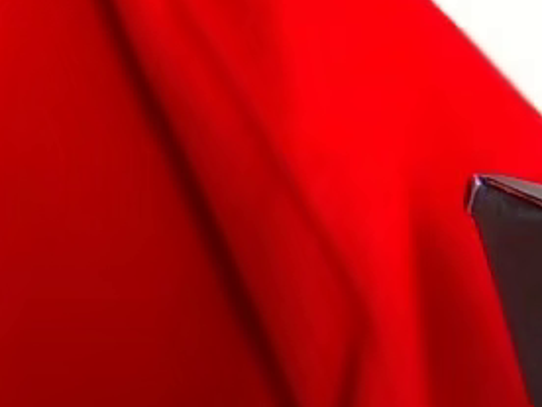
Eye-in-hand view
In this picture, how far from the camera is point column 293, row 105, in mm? approximately 128 mm
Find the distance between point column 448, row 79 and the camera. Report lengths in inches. approximately 5.3 in
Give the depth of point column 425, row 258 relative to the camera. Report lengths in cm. approximately 12.3 cm
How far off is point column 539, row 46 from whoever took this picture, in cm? approximately 13.7 cm
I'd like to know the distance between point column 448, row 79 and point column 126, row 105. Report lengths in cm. approximately 5.6 cm
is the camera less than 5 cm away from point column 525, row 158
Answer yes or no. no
